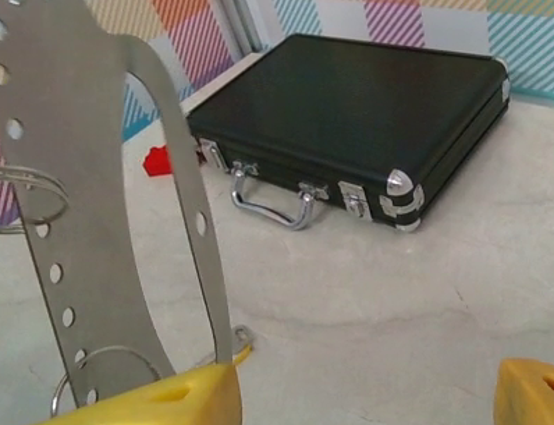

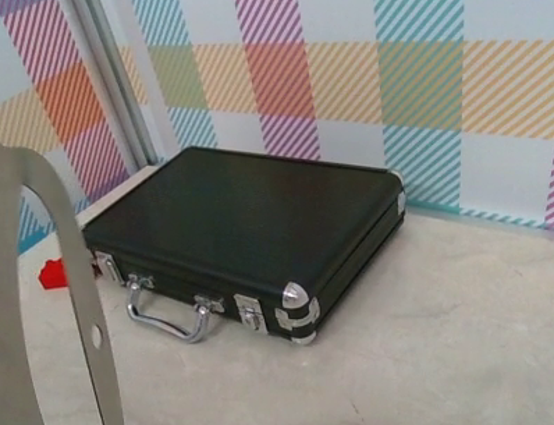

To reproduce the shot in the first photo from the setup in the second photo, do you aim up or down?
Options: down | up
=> down
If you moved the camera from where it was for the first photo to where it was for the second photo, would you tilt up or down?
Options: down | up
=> up
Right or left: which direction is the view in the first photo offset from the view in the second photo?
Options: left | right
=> left
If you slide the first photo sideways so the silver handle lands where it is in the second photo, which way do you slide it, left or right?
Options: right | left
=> left
